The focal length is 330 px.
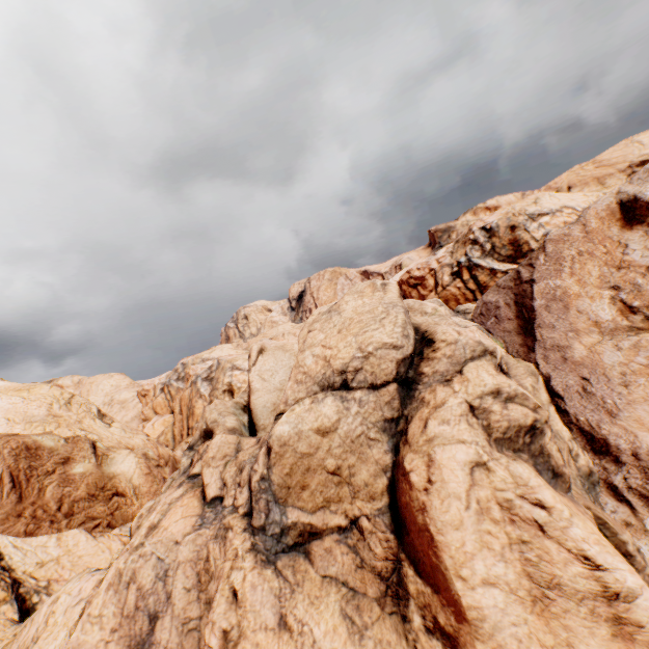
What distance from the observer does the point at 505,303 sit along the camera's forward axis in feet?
23.5

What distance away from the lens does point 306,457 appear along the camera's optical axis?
5.50 meters

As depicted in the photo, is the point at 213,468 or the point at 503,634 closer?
the point at 503,634

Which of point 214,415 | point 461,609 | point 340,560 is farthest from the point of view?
point 214,415

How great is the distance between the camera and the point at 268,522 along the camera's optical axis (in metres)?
5.52

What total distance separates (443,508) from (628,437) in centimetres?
332

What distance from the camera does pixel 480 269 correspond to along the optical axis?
54.7 meters

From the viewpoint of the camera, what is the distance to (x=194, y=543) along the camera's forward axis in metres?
5.94

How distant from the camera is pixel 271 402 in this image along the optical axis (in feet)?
27.5

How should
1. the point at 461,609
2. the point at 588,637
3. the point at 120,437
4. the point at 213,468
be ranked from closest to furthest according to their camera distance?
the point at 588,637
the point at 461,609
the point at 213,468
the point at 120,437

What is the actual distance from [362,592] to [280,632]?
123cm

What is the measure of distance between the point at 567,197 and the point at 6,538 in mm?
76147

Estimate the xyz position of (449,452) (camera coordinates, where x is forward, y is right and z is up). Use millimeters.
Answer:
(4167, 1578, -1617)

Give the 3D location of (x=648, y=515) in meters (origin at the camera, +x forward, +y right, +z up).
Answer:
(4.65, 4.60, -2.72)

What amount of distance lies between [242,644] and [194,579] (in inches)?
66.5

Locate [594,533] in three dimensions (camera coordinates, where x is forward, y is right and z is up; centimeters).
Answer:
(323, 266, -206)

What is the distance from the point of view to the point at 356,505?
5267 millimetres

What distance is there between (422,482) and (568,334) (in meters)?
4.07

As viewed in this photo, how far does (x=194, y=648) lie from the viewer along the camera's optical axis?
205 inches

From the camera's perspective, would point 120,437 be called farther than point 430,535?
Yes

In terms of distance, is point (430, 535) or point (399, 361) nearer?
point (430, 535)

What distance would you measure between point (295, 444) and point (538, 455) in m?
3.49

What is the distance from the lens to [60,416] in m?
34.9
